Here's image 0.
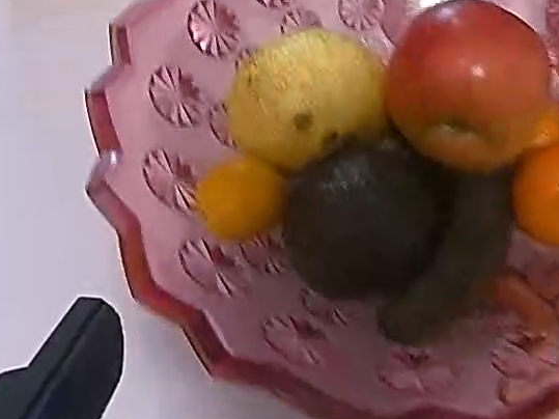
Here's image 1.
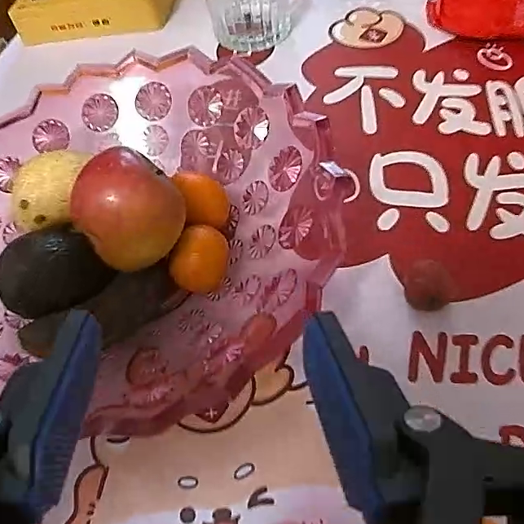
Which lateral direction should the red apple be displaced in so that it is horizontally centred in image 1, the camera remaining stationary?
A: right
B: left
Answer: A
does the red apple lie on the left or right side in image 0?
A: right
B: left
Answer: A
